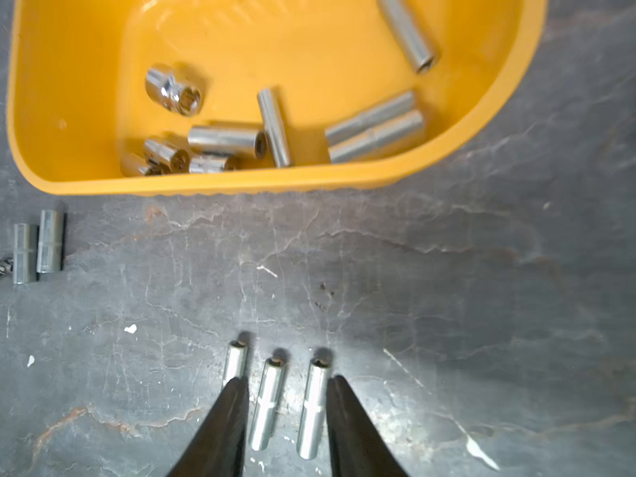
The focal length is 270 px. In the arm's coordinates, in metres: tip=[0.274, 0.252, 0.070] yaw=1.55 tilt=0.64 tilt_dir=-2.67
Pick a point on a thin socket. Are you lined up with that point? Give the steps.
Thin socket: at (266, 100)
Going straight down, the gripper lands at: (323, 342)
Error right in the picture: about -0.031 m
Error up in the picture: about 0.132 m
Picture right, in the arm's axes = (cos(yaw), sin(yaw)) = (cos(1.55), sin(1.55)) = (0.021, 1.000)
Picture up, in the arm's axes = (-sin(yaw), cos(yaw)) = (-1.000, 0.021)
Move = error right * picture right + error up * picture up = -0.031 * (0.021, 1.000) + 0.132 * (-1.000, 0.021) = (-0.133, -0.028) m
Target = tip + move = (0.274, 0.252) + (-0.133, -0.028) = (0.141, 0.224) m
Length of the move = sqrt((-0.133)^2 + (-0.028)^2) = 0.136 m
Lined up (within 0.02 m)? 0.136 >= 0.02, so no
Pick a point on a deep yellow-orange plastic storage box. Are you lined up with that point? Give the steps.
Deep yellow-orange plastic storage box: at (319, 48)
Going straight down, the gripper lands at: (323, 342)
Error right in the picture: about 0.000 m
Error up in the picture: about 0.161 m
Picture right, in the arm's axes = (cos(yaw), sin(yaw)) = (cos(1.55), sin(1.55)) = (0.021, 1.000)
Picture up, in the arm's axes = (-sin(yaw), cos(yaw)) = (-1.000, 0.021)
Move = error right * picture right + error up * picture up = 0.000 * (0.021, 1.000) + 0.161 * (-1.000, 0.021) = (-0.161, 0.003) m
Target = tip + move = (0.274, 0.252) + (-0.161, 0.003) = (0.113, 0.255) m
Length of the move = sqrt((-0.161)^2 + 0.003^2) = 0.161 m
Lined up (within 0.02 m)? 0.161 >= 0.02, so no
